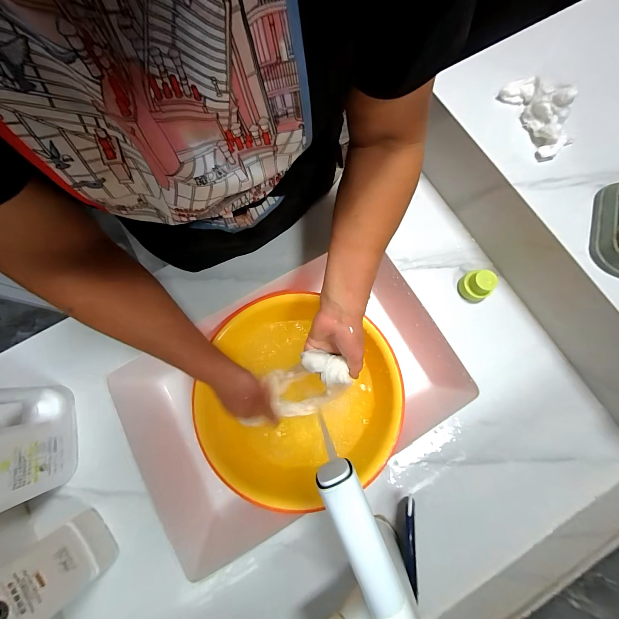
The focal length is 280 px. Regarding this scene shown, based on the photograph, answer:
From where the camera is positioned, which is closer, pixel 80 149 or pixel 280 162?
pixel 80 149

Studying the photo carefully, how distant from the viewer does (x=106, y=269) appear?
31.3 cm

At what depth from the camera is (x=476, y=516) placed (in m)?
0.474

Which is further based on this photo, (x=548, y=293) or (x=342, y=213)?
(x=548, y=293)

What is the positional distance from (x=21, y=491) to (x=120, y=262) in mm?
303

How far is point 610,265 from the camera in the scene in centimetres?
34.3

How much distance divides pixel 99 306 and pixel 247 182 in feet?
0.671

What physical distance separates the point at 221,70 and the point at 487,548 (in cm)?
67.0

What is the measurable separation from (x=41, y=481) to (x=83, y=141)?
43.0 cm

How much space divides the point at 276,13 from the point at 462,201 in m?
0.425

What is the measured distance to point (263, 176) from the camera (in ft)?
0.841

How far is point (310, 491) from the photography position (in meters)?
0.425

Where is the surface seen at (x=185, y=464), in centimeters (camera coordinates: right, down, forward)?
(-21.7, 27.0, 49.6)

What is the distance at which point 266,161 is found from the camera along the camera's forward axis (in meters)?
0.251

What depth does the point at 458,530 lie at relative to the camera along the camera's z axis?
476 mm

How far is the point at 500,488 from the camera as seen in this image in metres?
0.472

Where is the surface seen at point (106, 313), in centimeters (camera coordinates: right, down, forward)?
(-21.7, 0.5, 30.3)

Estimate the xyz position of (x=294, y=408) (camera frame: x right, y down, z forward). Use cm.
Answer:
(-2.7, 17.8, 50.9)

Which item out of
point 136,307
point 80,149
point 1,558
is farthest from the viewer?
point 1,558

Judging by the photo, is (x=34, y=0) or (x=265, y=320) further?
(x=265, y=320)

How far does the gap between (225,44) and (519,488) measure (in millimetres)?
649

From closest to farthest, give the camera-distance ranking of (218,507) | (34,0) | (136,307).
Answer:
1. (34,0)
2. (136,307)
3. (218,507)

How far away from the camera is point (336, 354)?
43.8cm
